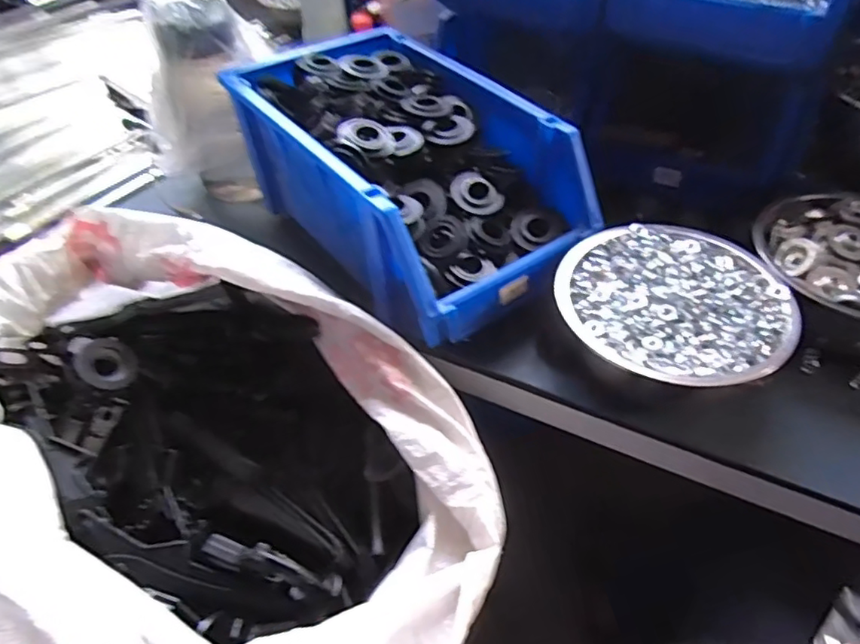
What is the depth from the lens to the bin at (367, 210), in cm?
55.7
